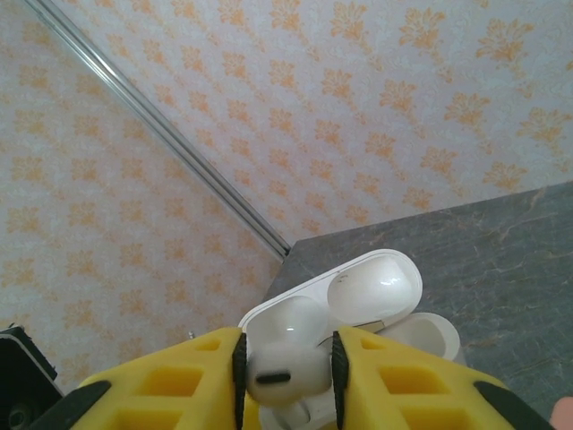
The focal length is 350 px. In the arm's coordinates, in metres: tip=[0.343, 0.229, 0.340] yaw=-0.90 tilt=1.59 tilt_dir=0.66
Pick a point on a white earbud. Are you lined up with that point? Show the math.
White earbud: at (286, 372)
Going straight down, the gripper lands at: (291, 343)
Offset right in the picture ~ 0.001 m
Offset up in the picture ~ -0.011 m
Picture right, in the arm's axes = (cos(yaw), sin(yaw)) = (cos(-0.90), sin(-0.90)) = (0.622, -0.783)
Picture up, in the arm's axes = (-sin(yaw), cos(yaw)) = (0.783, 0.622)
Move = offset right * picture right + offset up * picture up = 0.001 * (0.622, -0.783) + (-0.011) * (0.783, 0.622) = (-0.008, -0.008) m
New position = tip + move = (0.343, 0.229) + (-0.008, -0.008) = (0.335, 0.221) m
Length of the move = sqrt((-0.008)**2 + (-0.008)**2) = 0.011 m
Lined up (within 0.02 m)? 0.011 < 0.02, so yes
